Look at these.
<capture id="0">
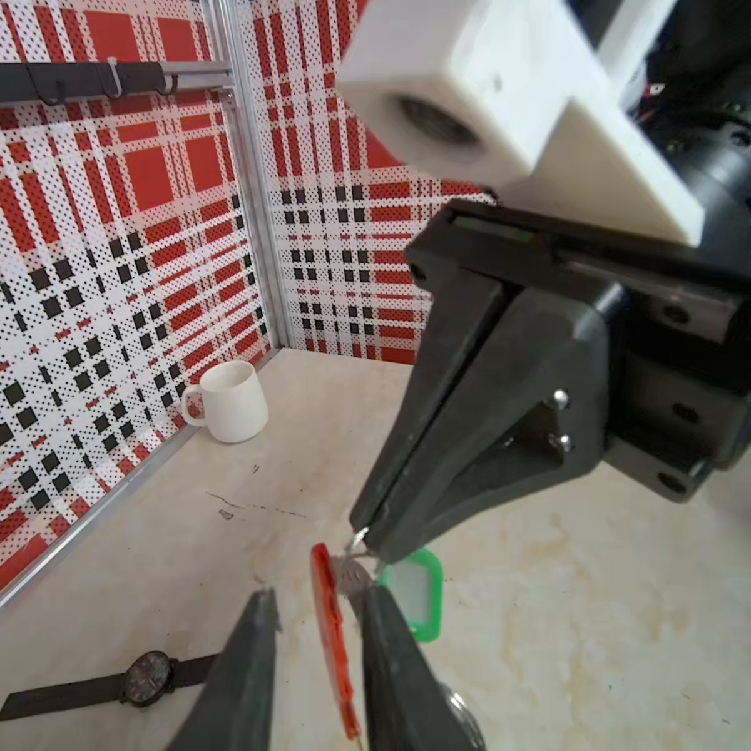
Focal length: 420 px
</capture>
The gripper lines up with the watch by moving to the left.
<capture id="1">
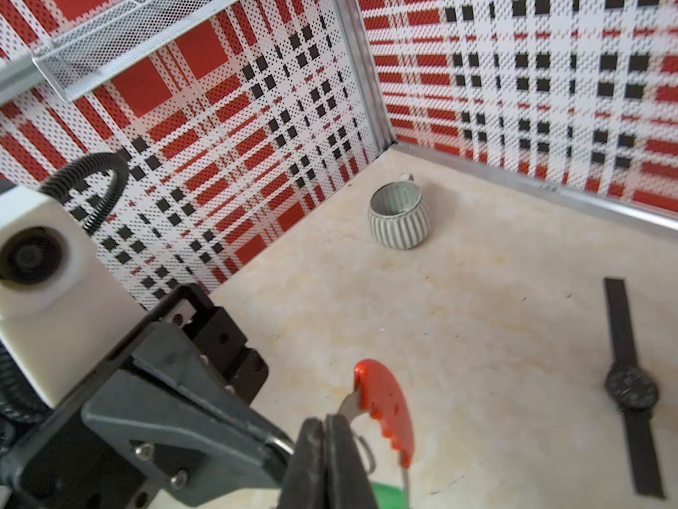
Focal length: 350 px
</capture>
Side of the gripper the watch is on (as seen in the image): right
